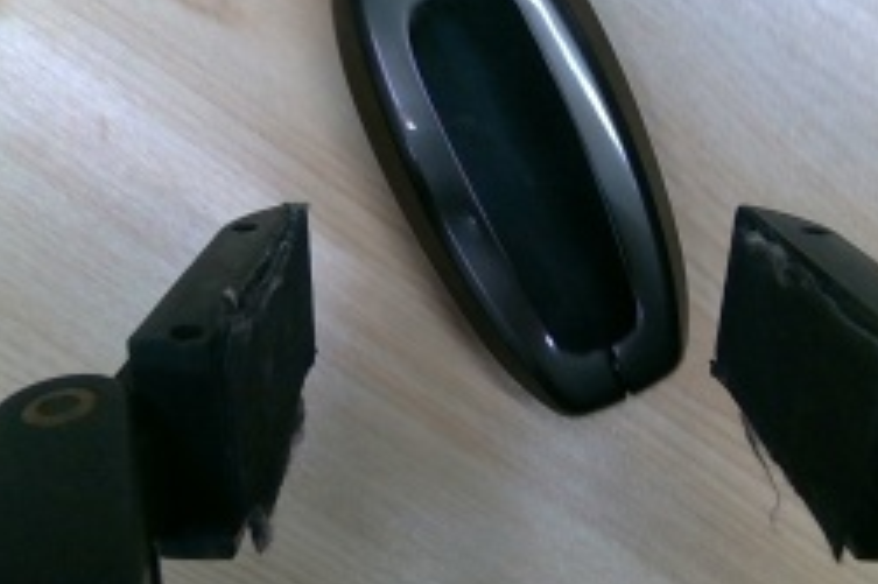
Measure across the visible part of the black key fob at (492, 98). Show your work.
Physical span ≈ 4.0 cm
Opposite edges: (374, 149), (609, 48)
Span in the image = sqrt((609 - 374)^2 + (149 - 48)^2) = 256 px
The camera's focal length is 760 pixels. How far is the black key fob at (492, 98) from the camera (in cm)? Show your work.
Depth = focal length * physical span / span in the image = 760 * 4.0 / 256 = 11.9 cm
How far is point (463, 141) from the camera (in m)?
0.119
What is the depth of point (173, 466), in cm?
7.0
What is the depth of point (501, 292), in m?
0.122
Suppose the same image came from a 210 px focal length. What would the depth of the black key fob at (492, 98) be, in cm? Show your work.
Depth = focal length * physical span / span in the image = 210 * 4.0 / 256 = 3.3 cm
